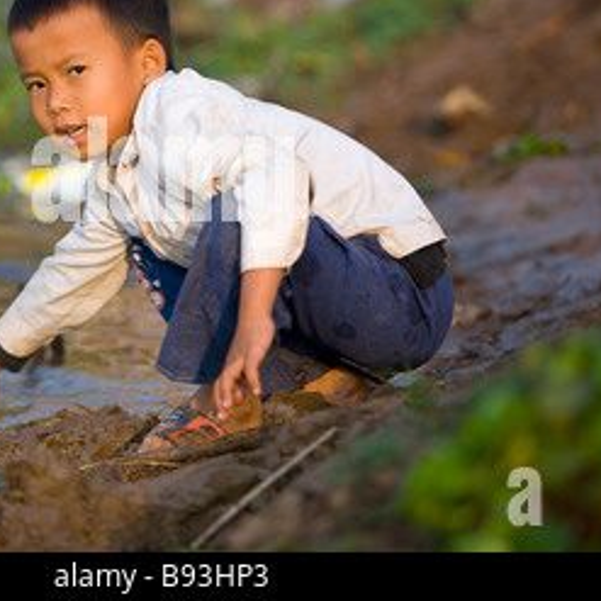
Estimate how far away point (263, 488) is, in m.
2.113
